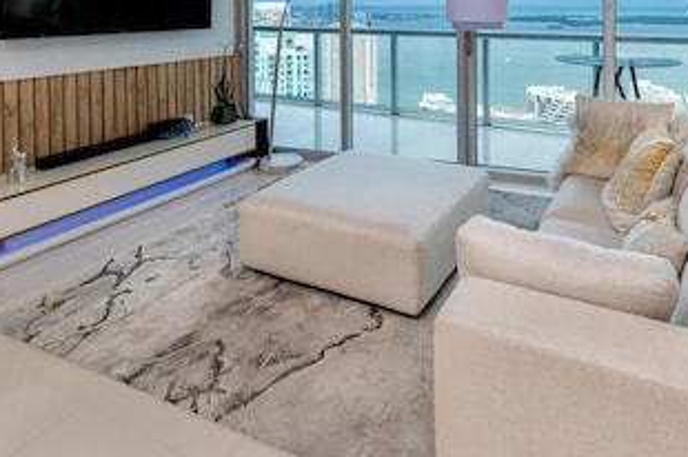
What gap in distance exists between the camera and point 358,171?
3716 mm

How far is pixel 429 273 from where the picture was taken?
3.01 m

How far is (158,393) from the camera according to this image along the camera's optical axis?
8.19ft

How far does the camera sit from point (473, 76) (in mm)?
5215

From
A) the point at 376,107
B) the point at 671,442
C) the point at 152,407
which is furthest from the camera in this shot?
the point at 376,107

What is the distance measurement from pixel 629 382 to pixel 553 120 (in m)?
4.57

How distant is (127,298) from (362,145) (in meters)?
3.12

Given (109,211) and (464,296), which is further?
(109,211)

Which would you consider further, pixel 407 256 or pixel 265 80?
pixel 265 80

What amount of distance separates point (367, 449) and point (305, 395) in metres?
0.39

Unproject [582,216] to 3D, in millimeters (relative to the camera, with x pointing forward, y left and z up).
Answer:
(2900, -1060, 54)

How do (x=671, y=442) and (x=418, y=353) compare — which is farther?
(x=418, y=353)

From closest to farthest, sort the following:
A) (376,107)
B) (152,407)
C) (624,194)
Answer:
(152,407), (624,194), (376,107)

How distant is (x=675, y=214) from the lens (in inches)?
93.1

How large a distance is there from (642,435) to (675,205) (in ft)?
4.79

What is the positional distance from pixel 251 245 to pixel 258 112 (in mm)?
3341

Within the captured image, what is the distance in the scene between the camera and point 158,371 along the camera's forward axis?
2644mm

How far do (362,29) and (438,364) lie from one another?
4.70 meters

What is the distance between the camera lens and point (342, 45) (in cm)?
575

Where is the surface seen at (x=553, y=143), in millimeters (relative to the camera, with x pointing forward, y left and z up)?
(5489, -1761, 714)

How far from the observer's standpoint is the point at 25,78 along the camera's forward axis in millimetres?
4319

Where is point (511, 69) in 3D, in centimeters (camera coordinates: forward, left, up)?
(547, -140, 131)

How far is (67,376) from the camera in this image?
2.65 m
